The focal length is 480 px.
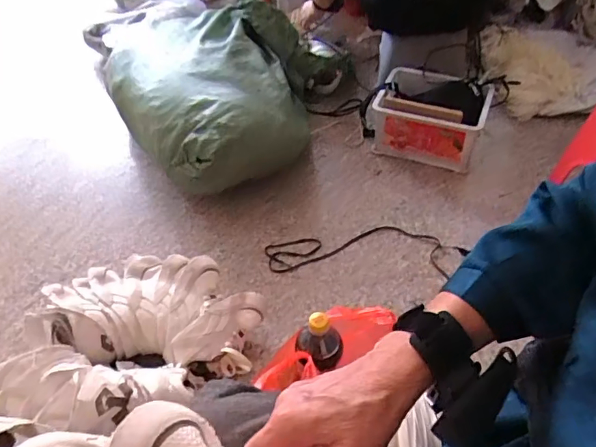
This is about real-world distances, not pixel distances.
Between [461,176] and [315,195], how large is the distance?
0.401 m

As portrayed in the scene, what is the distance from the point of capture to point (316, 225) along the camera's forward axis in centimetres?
118.3

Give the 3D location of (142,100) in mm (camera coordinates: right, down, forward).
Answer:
(-367, -292, 1144)

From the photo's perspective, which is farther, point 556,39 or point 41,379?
point 556,39

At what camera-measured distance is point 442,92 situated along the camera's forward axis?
52.50 inches

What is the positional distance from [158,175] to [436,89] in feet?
2.628

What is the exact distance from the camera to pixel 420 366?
0.311 m

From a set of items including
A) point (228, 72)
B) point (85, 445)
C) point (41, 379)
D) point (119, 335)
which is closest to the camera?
point (85, 445)

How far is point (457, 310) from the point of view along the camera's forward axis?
0.333m

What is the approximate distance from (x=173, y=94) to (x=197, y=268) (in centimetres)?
46.6

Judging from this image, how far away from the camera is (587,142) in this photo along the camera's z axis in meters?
1.031

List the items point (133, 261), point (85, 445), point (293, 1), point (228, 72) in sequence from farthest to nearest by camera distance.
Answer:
point (293, 1) > point (228, 72) > point (133, 261) > point (85, 445)

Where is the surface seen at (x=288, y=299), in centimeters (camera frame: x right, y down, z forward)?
(-2.0, 16.5, 104.0)

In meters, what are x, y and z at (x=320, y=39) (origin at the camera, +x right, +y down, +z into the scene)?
(0.072, -0.593, 1.546)

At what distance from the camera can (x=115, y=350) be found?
882mm

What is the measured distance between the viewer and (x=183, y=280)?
90.8 centimetres

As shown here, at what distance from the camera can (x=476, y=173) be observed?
1299 mm

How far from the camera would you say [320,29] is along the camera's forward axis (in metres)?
1.550

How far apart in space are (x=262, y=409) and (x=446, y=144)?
1002 mm

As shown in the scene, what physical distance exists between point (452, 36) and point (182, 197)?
1.030 m

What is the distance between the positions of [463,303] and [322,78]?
127.9cm

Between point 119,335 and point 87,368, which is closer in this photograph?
point 87,368

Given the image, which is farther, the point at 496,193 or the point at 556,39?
the point at 556,39
